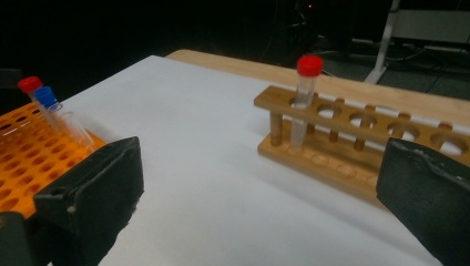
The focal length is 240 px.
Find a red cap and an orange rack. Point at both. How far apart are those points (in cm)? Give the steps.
Red cap: pixel (308, 63), depth ~ 20.4 cm
Orange rack: pixel (40, 152), depth ~ 30.0 cm
Difference across the image ~ 31.8 cm
Depth difference = 30.0 - 20.4 = 9.6 cm
Distance = sqrt(difference across the image**2 + depth difference**2) = sqrt(31.8**2 + 9.6**2) = 33.2 cm
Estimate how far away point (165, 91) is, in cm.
47.7
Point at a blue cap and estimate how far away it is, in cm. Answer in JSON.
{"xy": [44, 95], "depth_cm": 26.6}
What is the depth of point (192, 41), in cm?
163.2
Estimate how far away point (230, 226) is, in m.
0.242
